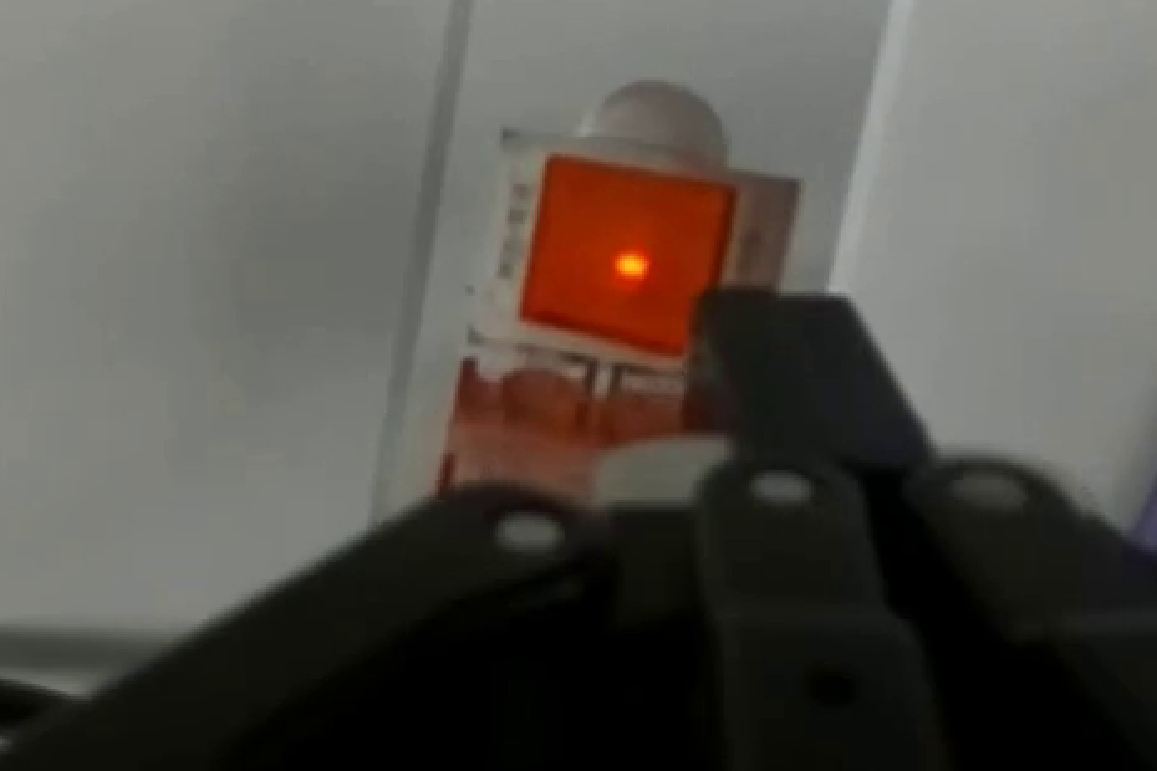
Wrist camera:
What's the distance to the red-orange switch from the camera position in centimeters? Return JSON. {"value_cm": 20.2}
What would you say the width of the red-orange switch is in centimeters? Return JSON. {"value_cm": 2.1}
